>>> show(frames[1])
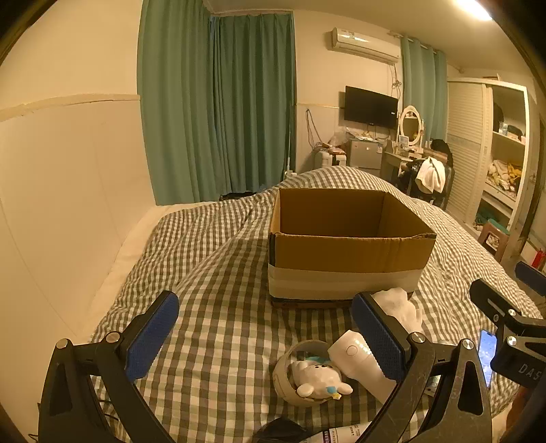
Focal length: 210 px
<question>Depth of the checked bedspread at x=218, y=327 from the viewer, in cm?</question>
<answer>23.2 cm</answer>
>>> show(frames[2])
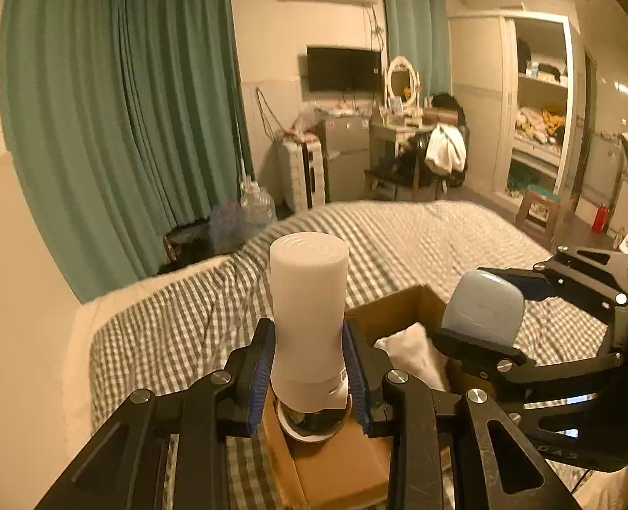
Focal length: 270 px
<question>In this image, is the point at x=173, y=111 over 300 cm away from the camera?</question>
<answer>no</answer>
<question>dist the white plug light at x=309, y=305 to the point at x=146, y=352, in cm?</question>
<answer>53.0 cm</answer>
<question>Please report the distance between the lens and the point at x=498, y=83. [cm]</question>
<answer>178.0 cm</answer>
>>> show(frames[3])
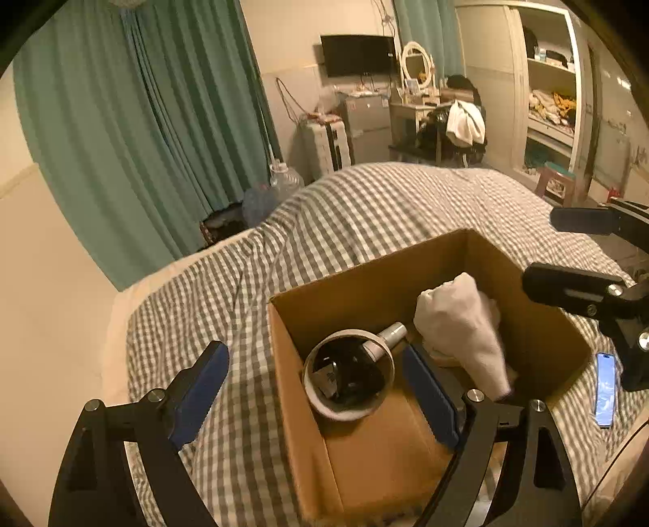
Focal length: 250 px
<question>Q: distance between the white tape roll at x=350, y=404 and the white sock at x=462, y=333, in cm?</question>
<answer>11.7 cm</answer>
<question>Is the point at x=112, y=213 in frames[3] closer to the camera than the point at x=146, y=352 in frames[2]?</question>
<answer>no</answer>
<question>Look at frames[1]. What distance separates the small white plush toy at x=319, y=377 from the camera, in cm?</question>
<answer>16.3 cm</answer>
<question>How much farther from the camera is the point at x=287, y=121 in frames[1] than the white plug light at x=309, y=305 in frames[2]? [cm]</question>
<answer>213.6 cm</answer>
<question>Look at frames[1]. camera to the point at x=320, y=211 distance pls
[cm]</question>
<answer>40.0 cm</answer>
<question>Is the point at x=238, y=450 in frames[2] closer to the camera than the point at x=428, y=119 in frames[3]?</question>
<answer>yes</answer>
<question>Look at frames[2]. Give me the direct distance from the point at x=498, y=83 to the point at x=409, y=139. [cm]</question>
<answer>159.9 cm</answer>
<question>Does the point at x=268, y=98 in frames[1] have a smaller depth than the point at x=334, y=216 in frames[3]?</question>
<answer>no</answer>
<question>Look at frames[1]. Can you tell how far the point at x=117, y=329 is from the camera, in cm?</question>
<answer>34.2 cm</answer>
